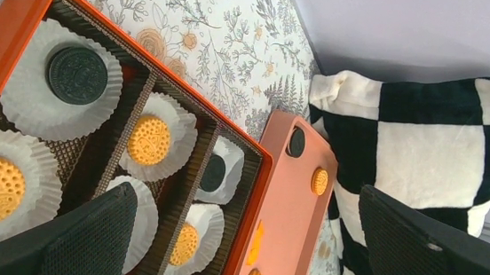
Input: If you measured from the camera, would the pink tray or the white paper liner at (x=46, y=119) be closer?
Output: the white paper liner
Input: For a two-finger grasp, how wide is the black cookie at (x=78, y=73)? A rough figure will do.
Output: 2 inches
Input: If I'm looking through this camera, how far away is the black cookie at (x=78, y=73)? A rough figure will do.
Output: 12 inches
